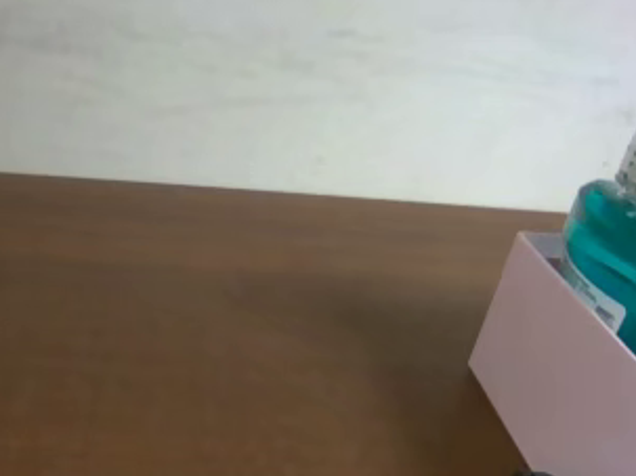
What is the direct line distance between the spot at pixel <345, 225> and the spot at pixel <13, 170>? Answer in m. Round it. 0.30 m
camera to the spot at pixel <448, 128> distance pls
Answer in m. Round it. 0.65 m
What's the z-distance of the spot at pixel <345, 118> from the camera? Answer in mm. 629 mm
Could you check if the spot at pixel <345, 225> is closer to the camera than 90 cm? yes
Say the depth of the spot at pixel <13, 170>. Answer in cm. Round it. 59 cm
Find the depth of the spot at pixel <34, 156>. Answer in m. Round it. 0.59 m
